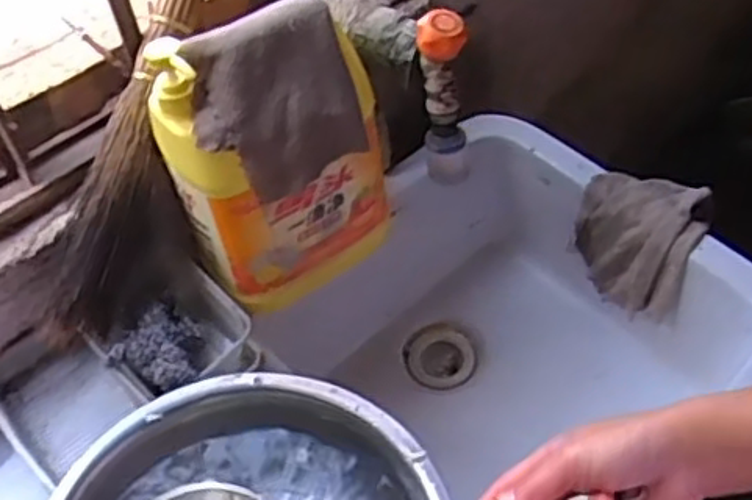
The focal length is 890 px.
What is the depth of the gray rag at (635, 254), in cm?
100.1
